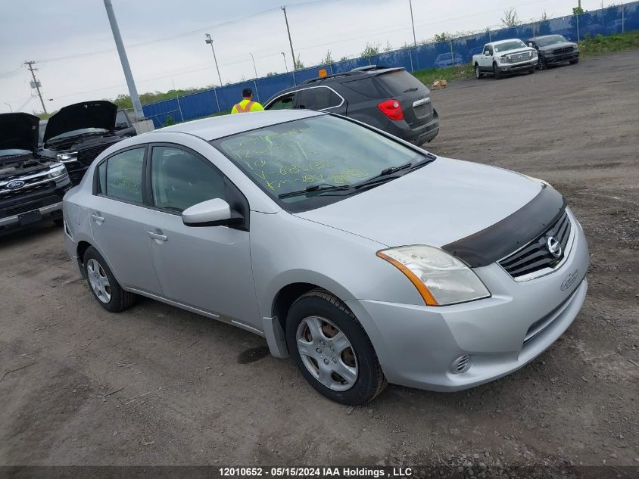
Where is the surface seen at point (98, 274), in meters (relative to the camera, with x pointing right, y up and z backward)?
(-2.10, -0.33, -5.25)

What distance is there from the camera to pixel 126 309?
207 inches

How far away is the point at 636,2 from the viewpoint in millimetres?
33731

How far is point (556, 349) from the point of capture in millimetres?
3464

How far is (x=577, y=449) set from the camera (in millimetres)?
2641

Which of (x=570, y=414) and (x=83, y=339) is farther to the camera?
(x=83, y=339)

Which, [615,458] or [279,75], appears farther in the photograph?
[279,75]

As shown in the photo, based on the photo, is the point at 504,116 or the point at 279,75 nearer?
the point at 504,116

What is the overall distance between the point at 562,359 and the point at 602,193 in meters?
3.67

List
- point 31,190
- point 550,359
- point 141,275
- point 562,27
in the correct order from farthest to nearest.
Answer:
point 562,27
point 31,190
point 141,275
point 550,359

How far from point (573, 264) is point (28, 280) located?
246 inches

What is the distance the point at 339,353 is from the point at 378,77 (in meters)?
7.32

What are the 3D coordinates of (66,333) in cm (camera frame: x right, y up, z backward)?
(-230, -85, -502)

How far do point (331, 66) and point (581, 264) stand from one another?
123 ft

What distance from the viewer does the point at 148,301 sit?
213 inches

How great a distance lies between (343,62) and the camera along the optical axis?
39.2 m

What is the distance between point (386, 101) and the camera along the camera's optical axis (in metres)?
9.15

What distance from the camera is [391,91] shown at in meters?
9.32

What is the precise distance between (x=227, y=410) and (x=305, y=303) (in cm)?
90

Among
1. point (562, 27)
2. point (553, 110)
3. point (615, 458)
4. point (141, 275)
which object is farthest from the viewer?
point (562, 27)

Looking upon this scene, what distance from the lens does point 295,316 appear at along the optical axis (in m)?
3.23

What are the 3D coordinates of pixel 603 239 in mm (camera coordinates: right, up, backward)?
(2566, 0, -4986)

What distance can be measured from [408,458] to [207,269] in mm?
1786
